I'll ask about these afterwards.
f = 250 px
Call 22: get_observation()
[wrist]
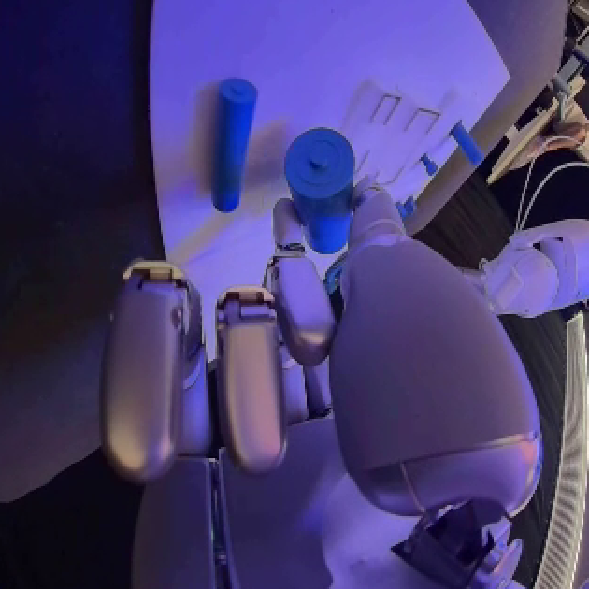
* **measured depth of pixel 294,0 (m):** 0.066
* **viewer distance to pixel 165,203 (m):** 0.110
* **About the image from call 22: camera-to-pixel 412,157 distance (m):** 0.216
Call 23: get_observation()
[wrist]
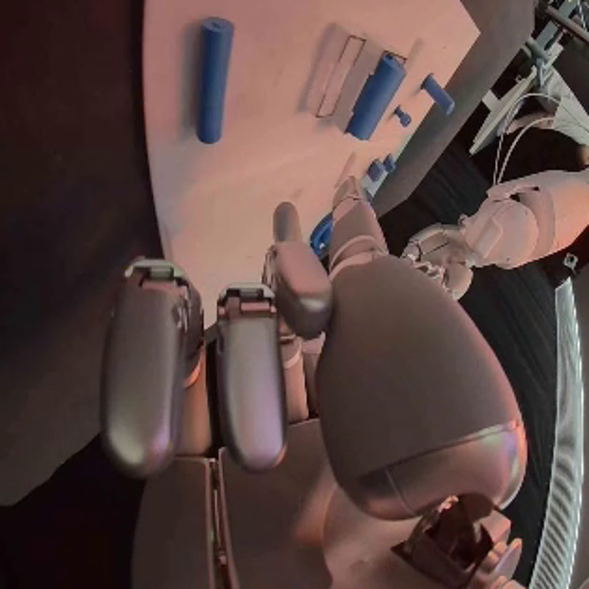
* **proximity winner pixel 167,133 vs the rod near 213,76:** rod near 213,76
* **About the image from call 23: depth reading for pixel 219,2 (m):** 0.079
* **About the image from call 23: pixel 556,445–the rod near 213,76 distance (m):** 2.383
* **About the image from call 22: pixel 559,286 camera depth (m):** 0.226
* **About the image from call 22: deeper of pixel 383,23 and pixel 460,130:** pixel 460,130
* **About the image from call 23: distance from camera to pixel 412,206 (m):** 1.302
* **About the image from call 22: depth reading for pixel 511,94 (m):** 0.254
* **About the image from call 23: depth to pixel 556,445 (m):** 1.075
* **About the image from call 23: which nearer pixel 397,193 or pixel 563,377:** pixel 397,193
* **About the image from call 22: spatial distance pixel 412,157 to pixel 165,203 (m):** 0.220
